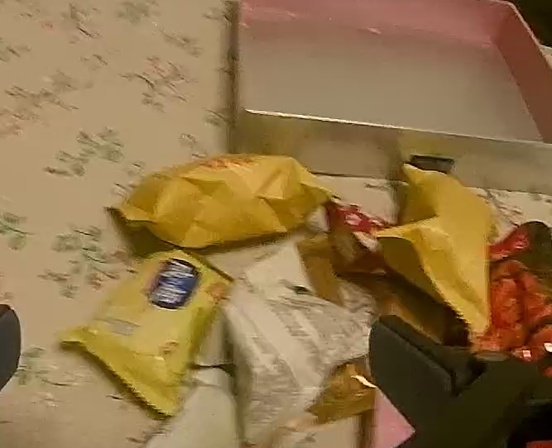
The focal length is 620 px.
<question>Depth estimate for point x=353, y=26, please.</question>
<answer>Approximately 0.520 meters.</answer>
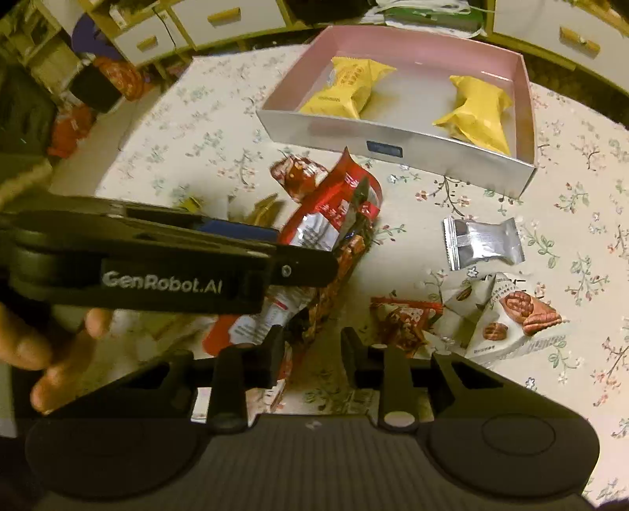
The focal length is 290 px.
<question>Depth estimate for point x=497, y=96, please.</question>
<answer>Approximately 0.189 meters.</answer>
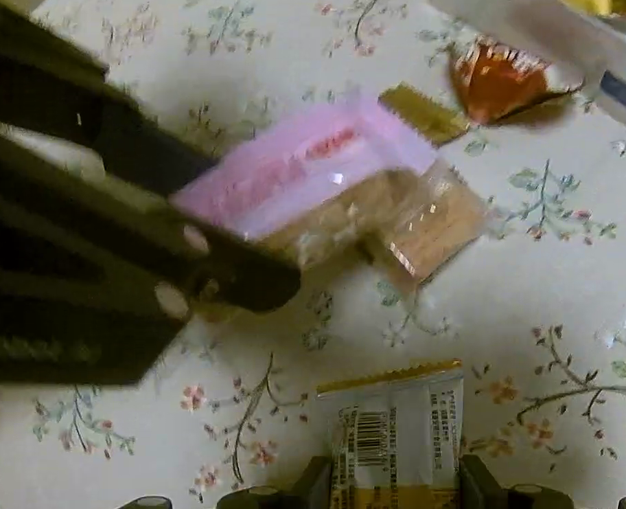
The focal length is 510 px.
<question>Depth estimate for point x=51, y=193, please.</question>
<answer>Approximately 0.076 meters.</answer>
